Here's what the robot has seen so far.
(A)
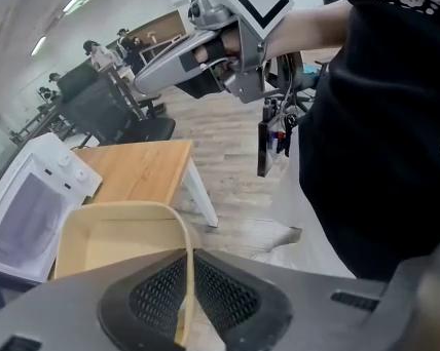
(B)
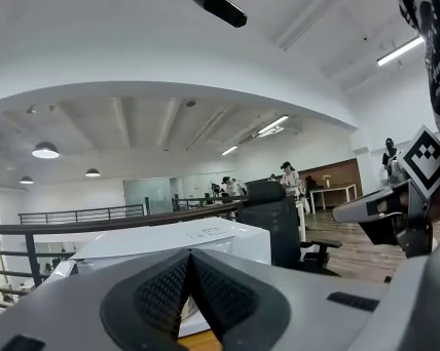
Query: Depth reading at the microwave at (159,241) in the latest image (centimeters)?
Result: 33.5
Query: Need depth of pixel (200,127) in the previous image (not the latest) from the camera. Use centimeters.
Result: 172.2
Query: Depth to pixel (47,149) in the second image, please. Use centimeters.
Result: 159.9
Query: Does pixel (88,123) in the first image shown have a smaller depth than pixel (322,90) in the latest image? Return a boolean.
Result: True
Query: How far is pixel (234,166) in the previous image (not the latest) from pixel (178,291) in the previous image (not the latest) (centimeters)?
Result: 127.1
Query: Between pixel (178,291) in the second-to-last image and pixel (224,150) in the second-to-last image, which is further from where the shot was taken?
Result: pixel (224,150) in the second-to-last image
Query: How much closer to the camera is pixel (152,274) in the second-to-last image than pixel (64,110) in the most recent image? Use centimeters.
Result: 205.8
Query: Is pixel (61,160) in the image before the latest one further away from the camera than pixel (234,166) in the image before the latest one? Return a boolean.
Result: False
